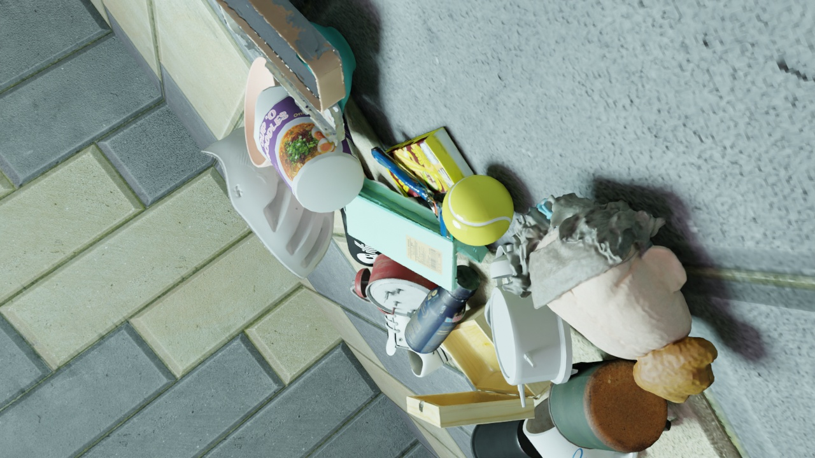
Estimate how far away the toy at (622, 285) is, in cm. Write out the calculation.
Endpoints: (520, 215), (715, 358)
Physical size ≈ 17.5 cm
Size in pixels = √((715 - 520)² + (358 - 215)²) = 242 px
Focal length ≈ 580 px
Depth = focal length × physical size / size in pixels = 580 × 17.5 / 242 = 41.9 cm
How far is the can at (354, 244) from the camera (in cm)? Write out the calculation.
Endpoints: (364, 180), (372, 266)
Physical size ≈ 12.5 cm
Size in pixels = √((372 - 364)² + (266 - 180)²) = 86 px
Depth = focal length × physical size / size in pixels = 580 × 12.5 / 86 = 84.3 cm
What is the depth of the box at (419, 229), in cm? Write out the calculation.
Endpoints: (360, 191), (482, 260)
Physical size ≈ 16.6 cm
Size in pixels = √((482 - 360)² + (260 - 191)²) = 140 px
Depth = focal length × physical size / size in pixels = 580 × 16.6 / 140 = 68.8 cm
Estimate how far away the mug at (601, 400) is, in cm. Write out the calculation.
Endpoints: (548, 406), (667, 406)
Physical size ≈ 11.2 cm
Size in pixels = 667 - 548 = 119 px
Depth = focal length × physical size / size in pixels = 580 × 11.2 / 119 = 54.6 cm
